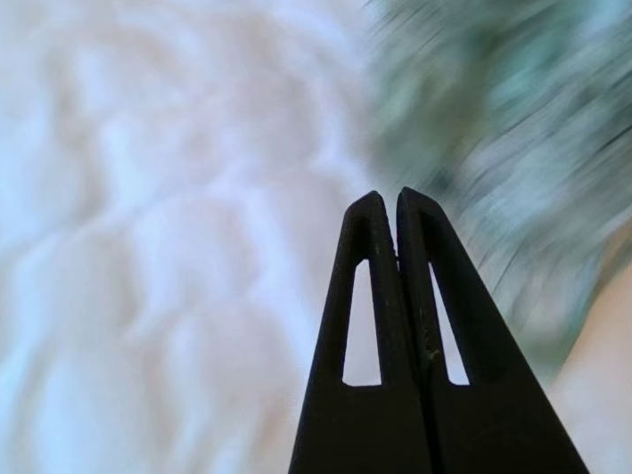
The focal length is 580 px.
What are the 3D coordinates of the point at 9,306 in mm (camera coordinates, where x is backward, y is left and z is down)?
(-293, 155, 35)

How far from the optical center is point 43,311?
0.965 feet

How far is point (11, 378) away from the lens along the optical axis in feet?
0.915

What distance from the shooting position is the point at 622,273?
350 millimetres

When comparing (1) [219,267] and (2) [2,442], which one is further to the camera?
(1) [219,267]

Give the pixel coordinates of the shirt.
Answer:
(571, 86)

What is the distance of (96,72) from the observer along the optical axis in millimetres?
354

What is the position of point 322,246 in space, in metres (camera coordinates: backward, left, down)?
(-0.327, -0.003, 0.005)

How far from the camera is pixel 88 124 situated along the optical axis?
34.0 cm

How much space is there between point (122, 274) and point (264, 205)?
86 mm

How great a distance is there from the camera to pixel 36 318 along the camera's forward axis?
0.959ft

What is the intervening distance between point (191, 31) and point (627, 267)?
1.048 ft

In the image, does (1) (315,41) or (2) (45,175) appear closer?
(2) (45,175)

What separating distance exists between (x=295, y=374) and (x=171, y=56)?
0.705ft

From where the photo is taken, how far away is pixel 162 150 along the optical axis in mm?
339

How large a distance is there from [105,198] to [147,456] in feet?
0.462

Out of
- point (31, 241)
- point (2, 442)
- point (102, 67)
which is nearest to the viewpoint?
point (2, 442)

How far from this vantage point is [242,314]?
30.6cm
